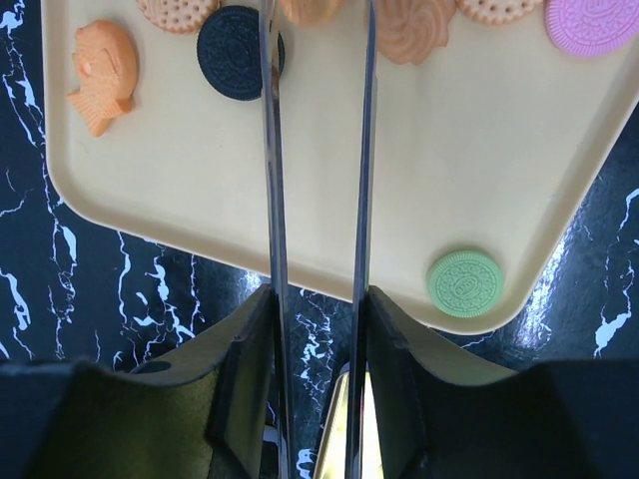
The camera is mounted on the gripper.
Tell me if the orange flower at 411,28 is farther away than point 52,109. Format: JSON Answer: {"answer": false}
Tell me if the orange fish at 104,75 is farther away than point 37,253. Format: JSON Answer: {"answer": false}
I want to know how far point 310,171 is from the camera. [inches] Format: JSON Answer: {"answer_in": 9.1}
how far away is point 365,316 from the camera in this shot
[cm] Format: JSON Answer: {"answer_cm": 13.1}
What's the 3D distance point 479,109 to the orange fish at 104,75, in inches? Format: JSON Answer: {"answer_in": 8.0}
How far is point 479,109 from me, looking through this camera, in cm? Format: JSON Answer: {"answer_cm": 20.5}
